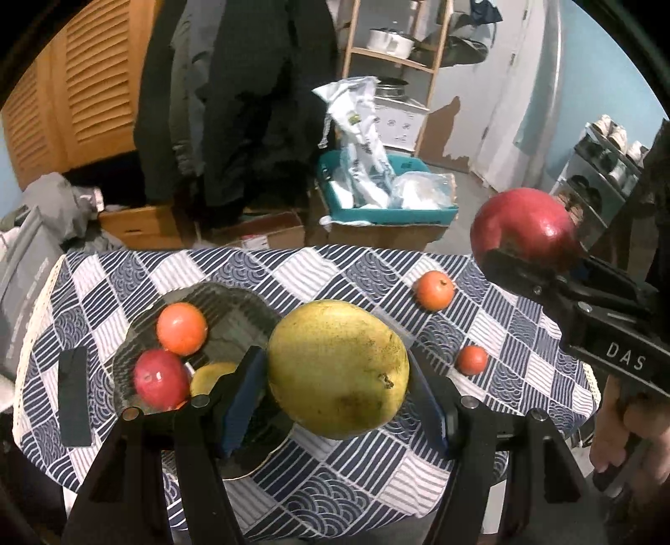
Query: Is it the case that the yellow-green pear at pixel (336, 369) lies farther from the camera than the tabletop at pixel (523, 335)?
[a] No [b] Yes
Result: a
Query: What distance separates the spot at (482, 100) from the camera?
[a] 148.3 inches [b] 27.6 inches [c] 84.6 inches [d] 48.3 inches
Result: d
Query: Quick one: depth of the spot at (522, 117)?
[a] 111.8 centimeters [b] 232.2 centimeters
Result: a
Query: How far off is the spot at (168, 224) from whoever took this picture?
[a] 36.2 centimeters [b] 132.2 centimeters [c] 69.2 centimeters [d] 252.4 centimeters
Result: c
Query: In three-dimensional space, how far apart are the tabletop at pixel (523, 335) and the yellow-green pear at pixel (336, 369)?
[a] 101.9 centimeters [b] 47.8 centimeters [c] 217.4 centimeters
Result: b
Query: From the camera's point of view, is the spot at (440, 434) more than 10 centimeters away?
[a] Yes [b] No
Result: b
